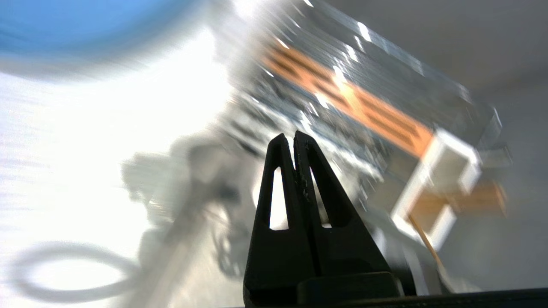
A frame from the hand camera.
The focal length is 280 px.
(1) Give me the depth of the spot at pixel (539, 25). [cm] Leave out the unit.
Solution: 36.0
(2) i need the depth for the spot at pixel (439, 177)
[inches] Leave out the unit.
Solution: 16.6
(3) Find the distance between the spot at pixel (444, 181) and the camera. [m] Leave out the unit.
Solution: 0.415
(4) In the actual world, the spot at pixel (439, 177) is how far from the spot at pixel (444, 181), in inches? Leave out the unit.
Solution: 0.4
